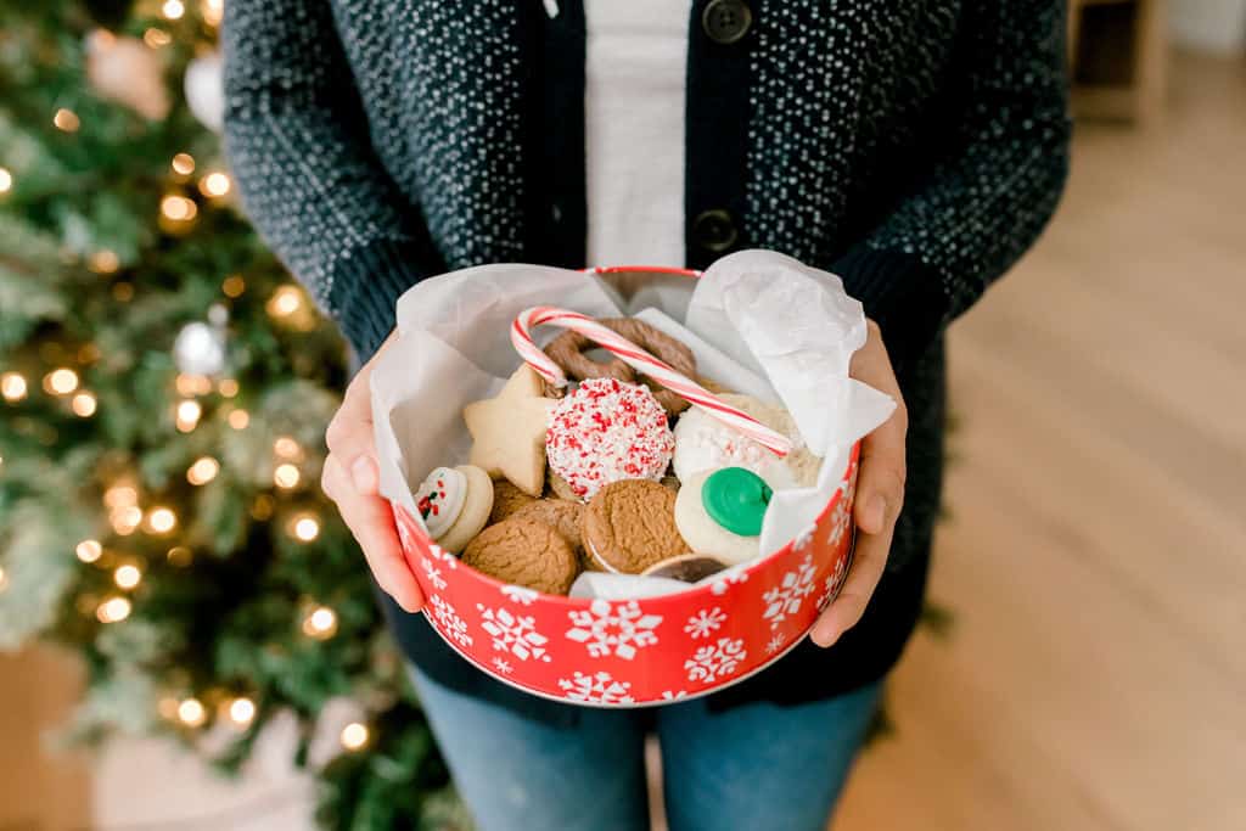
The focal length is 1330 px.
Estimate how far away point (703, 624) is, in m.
0.482
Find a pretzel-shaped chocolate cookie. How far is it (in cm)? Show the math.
Position in the image: (616, 368)
Edges: (545, 349), (695, 366)
Size in the image = √((695 − 545)² + (366 − 349)²) = 151 px
Real size ≈ 6.6 cm
Depth = focal length × real size ÷ size in the image = 1330 × 6.6 ÷ 151 = 58.1 cm
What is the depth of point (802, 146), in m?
0.603
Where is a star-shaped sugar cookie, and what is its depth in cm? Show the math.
Position in the image: (512, 431)
Edges: (511, 482), (521, 366)
Size in the image = √((521 − 511)² + (482 − 366)²) = 116 px
Real size ≈ 4.9 cm
Depth = focal length × real size ÷ size in the image = 1330 × 4.9 ÷ 116 = 56.2 cm
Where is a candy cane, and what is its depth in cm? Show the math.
Position in the image: (635, 363)
Edges: (516, 318), (790, 443)
Size in the image = √((790 − 516)² + (443 − 318)²) = 301 px
Real size ≈ 12.8 cm
Depth = focal length × real size ÷ size in the image = 1330 × 12.8 ÷ 301 = 56.6 cm
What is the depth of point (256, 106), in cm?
65.8
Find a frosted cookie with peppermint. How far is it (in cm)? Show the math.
Position in the image: (607, 436)
Edges: (546, 450), (668, 424)
Size in the image = √((668 − 546)² + (450 − 424)²) = 125 px
Real size ≈ 5.2 cm
Depth = focal length × real size ÷ size in the image = 1330 × 5.2 ÷ 125 = 55.3 cm
